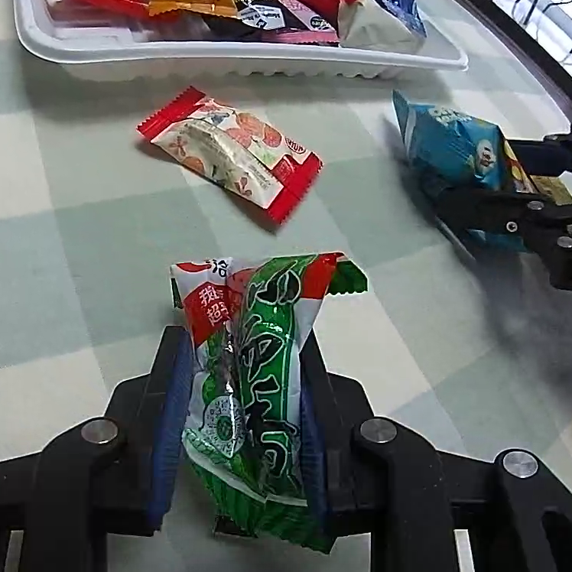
Q: What distance is the green snack pack @ x=252, y=381 from the camera at?
(A) 64 millimetres (B) 98 millimetres
A: B
Q: What's the overall length of the red-and-white candy pack @ x=228, y=153?
(A) 329 millimetres (B) 154 millimetres (C) 72 millimetres
A: C
Q: What depth does the camera see the red-and-white candy pack @ x=228, y=153 at?
(A) 120 millimetres (B) 183 millimetres
A: B
